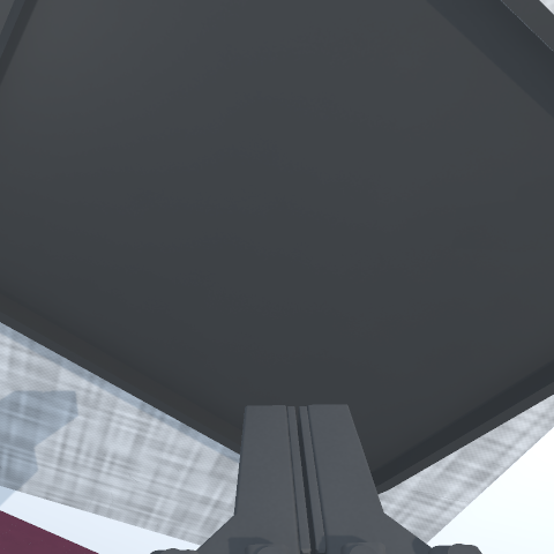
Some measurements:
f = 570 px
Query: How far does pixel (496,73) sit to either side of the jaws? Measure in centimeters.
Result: From here, 5.7cm right.
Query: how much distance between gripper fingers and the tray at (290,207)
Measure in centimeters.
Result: About 8.1cm straight-line.
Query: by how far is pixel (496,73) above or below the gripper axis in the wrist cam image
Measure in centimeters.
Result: Jog 6.2cm up.
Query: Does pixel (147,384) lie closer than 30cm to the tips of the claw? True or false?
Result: true
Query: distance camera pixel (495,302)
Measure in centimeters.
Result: About 19.5cm from the camera.
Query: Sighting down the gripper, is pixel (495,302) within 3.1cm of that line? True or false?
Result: false
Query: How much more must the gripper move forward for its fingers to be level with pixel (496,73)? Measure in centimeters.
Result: Pixel (496,73) is 6.7cm ahead.
